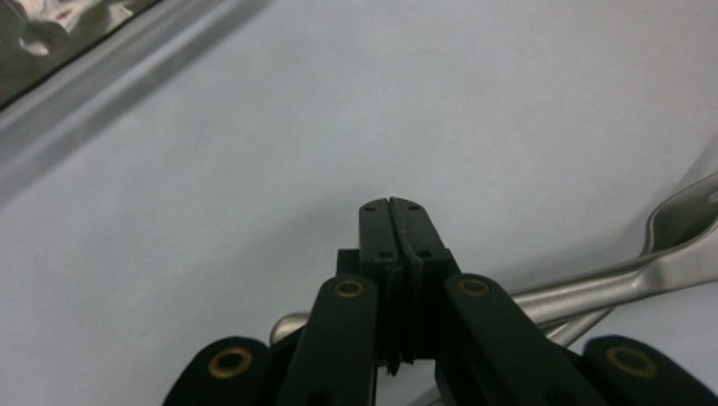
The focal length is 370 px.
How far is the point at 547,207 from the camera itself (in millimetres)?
121

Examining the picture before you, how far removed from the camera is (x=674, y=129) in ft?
0.42

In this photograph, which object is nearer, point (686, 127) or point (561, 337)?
point (561, 337)

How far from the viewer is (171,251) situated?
0.11m

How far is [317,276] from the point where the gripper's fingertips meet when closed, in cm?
2.7

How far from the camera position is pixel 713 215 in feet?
0.36

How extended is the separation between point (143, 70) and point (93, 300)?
0.08 m

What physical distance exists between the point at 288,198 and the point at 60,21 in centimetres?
8.5

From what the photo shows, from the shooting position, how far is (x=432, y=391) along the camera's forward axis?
10.3 centimetres

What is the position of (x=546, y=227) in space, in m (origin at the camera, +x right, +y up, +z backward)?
(0.061, -0.008, -0.120)

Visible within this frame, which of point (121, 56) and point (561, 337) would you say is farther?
point (121, 56)

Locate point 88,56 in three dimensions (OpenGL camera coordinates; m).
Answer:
(-0.091, 0.049, -0.122)

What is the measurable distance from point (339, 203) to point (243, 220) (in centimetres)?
3.1

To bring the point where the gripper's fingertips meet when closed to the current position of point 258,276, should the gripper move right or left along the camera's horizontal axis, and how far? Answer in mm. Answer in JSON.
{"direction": "left", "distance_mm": 41}

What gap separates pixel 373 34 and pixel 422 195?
6.0 cm

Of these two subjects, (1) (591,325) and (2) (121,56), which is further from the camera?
(2) (121,56)

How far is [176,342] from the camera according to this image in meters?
0.11

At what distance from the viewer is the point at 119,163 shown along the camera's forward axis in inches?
4.64

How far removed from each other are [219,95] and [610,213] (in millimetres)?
137

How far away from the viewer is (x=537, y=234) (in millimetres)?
119

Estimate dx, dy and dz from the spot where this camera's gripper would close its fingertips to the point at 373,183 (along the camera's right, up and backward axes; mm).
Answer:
(-5, 14, -7)

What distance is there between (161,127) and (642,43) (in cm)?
17.3

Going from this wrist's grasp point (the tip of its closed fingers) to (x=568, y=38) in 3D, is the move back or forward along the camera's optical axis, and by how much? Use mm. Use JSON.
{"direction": "forward", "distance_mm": 20}

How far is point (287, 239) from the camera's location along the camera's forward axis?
4.56 inches

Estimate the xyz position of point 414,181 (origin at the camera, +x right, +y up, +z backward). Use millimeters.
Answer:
(18, 7, -121)
